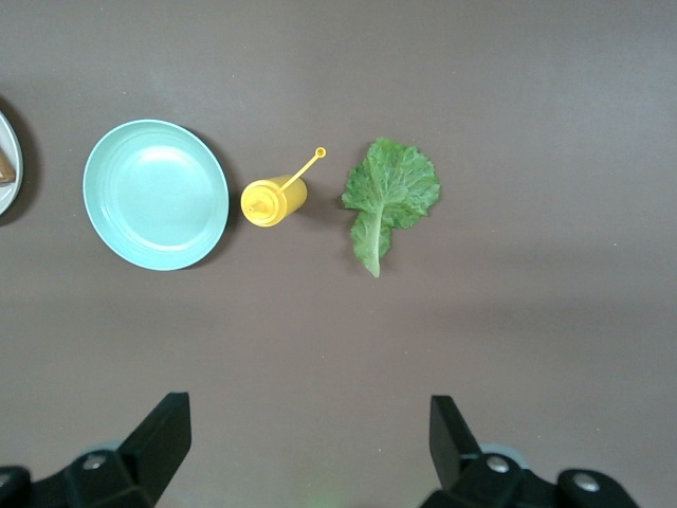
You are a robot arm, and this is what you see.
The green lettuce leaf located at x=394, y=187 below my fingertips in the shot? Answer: no
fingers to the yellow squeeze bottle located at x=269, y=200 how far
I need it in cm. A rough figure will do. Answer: 27
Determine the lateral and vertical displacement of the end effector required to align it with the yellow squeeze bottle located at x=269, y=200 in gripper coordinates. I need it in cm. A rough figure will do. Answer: left: 6, up: 9
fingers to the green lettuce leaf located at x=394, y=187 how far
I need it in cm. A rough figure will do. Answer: 39
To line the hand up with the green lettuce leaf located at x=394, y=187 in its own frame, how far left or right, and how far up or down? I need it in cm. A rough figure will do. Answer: right: 8, up: 10
